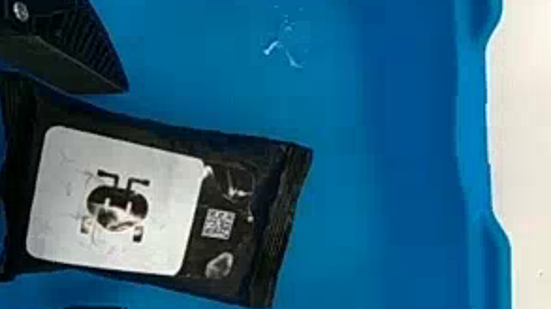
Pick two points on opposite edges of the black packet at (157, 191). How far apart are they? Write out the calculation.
Actual span ≈ 13.1 cm
Opposite edges: (0, 179), (296, 202)
Span in pixels = √((296 - 0)² + (202 - 179)²) = 297 px
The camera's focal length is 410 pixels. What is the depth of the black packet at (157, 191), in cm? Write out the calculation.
Distance = focal length · actual span / span in pixels = 410 · 13.1 / 297 = 18.1 cm
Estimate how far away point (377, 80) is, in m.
0.207
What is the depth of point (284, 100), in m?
0.215
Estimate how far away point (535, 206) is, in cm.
26.6
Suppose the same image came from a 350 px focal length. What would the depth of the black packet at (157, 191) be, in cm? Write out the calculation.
Distance = focal length · actual span / span in pixels = 350 · 13.1 / 297 = 15.4 cm
